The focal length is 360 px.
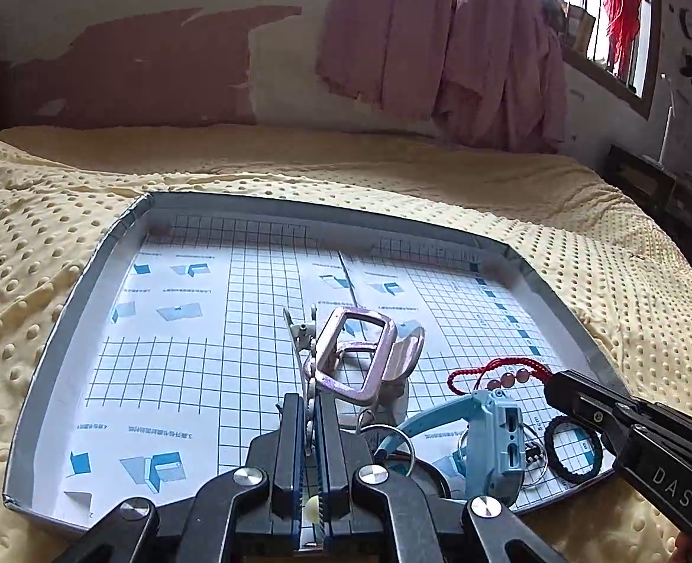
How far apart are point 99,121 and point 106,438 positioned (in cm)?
109.8

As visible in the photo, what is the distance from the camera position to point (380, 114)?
1.01 meters

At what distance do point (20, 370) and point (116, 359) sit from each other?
67mm

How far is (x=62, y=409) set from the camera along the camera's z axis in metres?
0.12

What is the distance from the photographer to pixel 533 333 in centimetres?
28.4

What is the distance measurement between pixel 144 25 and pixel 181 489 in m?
1.13

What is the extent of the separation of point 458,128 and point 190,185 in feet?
3.17

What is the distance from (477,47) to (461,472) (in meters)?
1.16

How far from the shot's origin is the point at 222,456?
13.6cm

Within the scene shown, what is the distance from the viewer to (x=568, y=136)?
46.96 inches

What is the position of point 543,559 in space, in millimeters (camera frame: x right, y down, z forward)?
(41, 52, 48)

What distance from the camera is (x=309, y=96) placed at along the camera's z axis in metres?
0.97

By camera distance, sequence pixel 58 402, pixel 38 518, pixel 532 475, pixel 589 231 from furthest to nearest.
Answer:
1. pixel 589 231
2. pixel 532 475
3. pixel 58 402
4. pixel 38 518

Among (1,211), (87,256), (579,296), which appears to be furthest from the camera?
(579,296)

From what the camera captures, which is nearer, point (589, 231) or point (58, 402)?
point (58, 402)

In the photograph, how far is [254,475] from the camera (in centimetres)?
7.5

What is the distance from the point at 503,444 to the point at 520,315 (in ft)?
0.67

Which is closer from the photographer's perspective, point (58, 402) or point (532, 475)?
point (58, 402)

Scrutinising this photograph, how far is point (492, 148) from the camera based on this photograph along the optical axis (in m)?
1.13

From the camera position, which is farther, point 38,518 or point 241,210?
point 241,210

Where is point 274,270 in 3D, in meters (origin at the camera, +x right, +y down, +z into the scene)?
(-0.051, -0.008, 0.257)

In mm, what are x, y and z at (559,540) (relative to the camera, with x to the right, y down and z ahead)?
(112, 124, 124)

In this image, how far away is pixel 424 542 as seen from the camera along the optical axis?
0.182 ft
